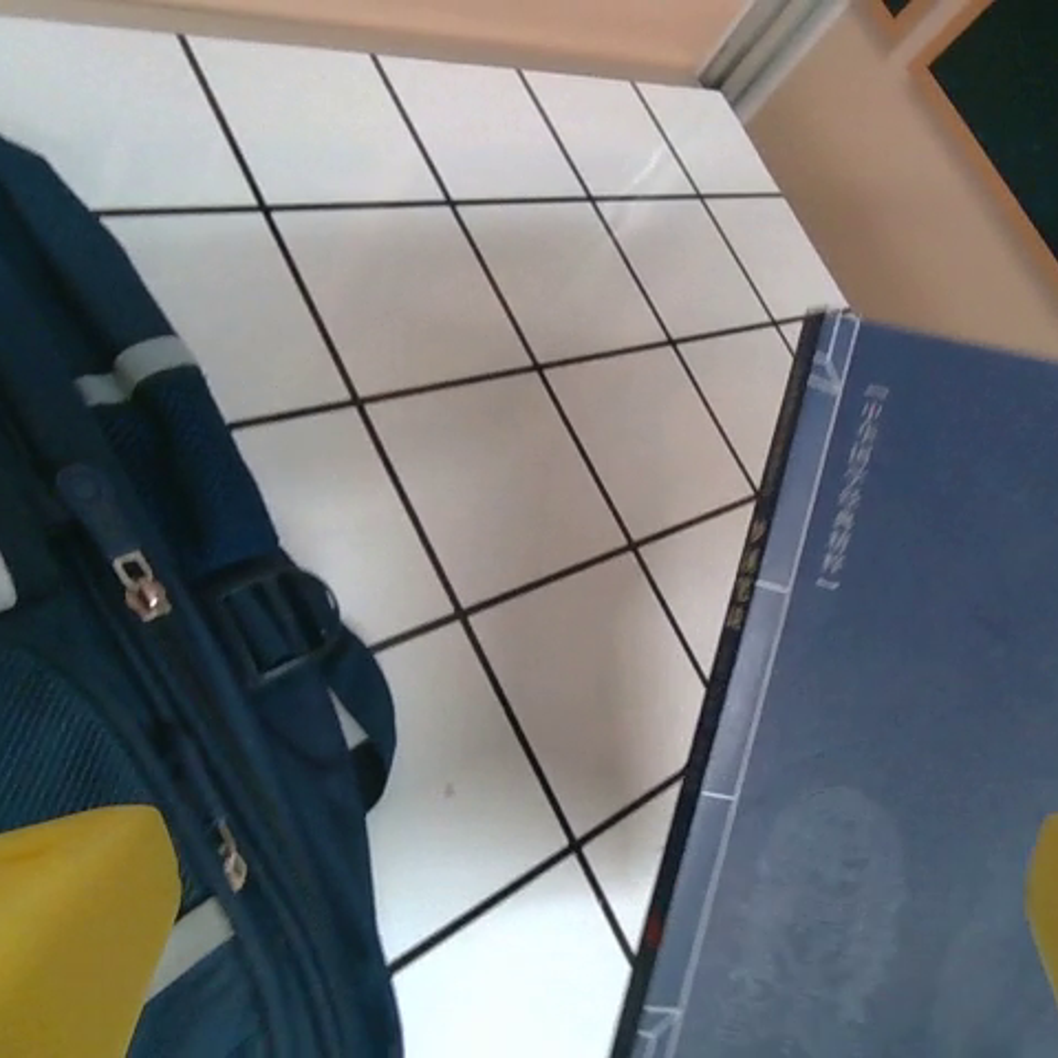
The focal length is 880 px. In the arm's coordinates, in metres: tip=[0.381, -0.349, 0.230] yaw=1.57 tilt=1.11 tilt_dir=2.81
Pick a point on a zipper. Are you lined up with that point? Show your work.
Zipper: at (82, 486)
Where the gripper would land, going straight down: (262, 956)
Gap right in the image ≈ -0.066 m
Gap up in the image ≈ 0.112 m
Image right, in the arm's axes = (cos(yaw), sin(yaw)) = (cos(1.57), sin(1.57)) = (0.001, 1.000)
Image up, in the arm's axes = (-sin(yaw), cos(yaw)) = (-1.000, 0.001)
Move = gap right · image right + gap up · image up = -0.066 · (0.001, 1.000) + 0.112 · (-1.000, 0.001) = (-0.112, -0.066) m
Goal = tip + move = (0.381, -0.349) + (-0.112, -0.066) = (0.269, -0.415) m
Distance to move = √((-0.112)² + (-0.066)²) = 0.130 m
Lined up (within 0.02 m)? 0.130 ≥ 0.02, so no
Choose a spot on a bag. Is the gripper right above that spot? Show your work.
Bag: at (113, 638)
Where the gripper would land, going straight down: (262, 956)
Gap right in the image ≈ -0.048 m
Gap up in the image ≈ 0.072 m
Image right, in the arm's axes = (cos(yaw), sin(yaw)) = (cos(1.57), sin(1.57)) = (0.001, 1.000)
Image up, in the arm's axes = (-sin(yaw), cos(yaw)) = (-1.000, 0.001)
Move = gap right · image right + gap up · image up = -0.048 · (0.001, 1.000) + 0.072 · (-1.000, 0.001) = (-0.072, -0.048) m
Goal = tip + move = (0.381, -0.349) + (-0.072, -0.048) = (0.309, -0.397) m
Distance to move = √((-0.072)² + (-0.048)²) = 0.087 m
Lined up (within 0.02 m)? 0.087 ≥ 0.02, so no
